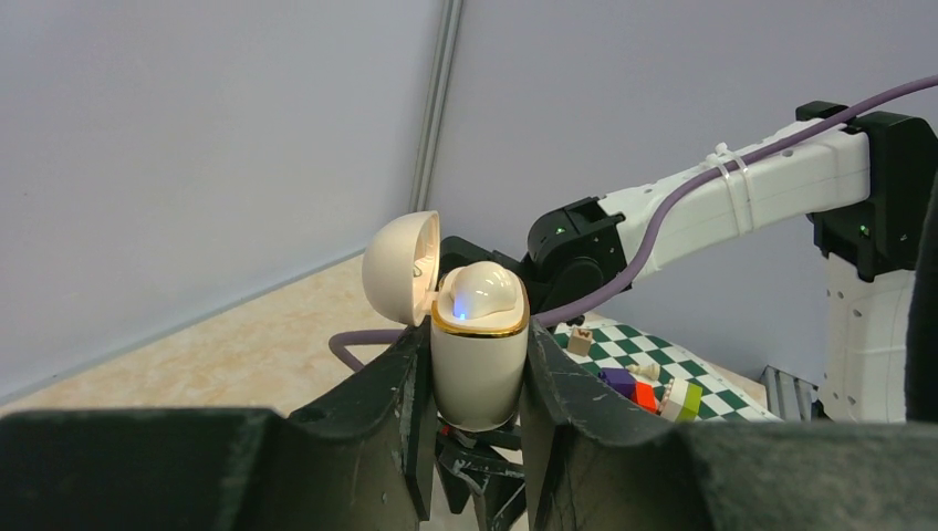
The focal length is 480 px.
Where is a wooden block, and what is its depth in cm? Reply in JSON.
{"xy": [581, 336], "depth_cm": 72.4}
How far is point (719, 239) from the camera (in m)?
0.358
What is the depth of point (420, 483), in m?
0.095
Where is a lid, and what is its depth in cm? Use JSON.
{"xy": [402, 253], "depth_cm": 11.5}
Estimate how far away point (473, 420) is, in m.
0.108
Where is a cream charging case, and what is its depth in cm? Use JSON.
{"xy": [477, 342], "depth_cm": 9.9}
